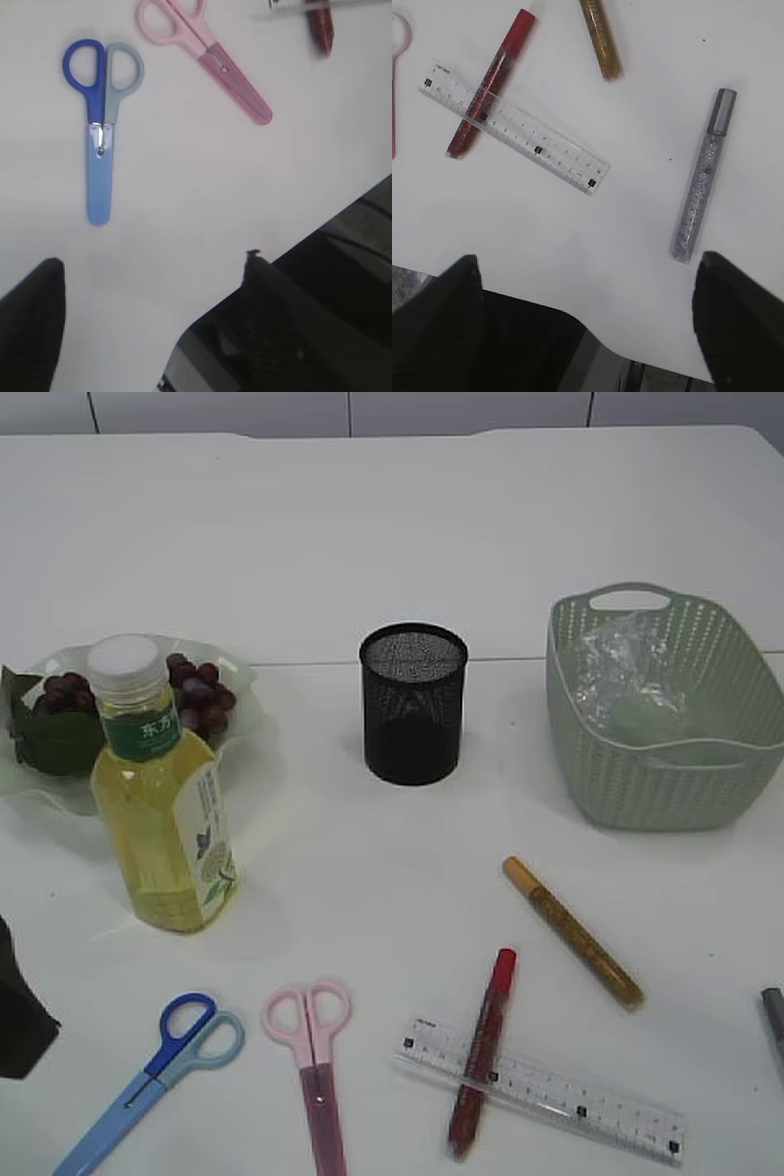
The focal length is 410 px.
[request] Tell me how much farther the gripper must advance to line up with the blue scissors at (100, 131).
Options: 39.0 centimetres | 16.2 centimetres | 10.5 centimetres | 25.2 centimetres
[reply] 16.2 centimetres
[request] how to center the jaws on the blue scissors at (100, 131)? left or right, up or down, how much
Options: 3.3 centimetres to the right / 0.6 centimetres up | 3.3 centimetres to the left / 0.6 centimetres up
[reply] 3.3 centimetres to the left / 0.6 centimetres up
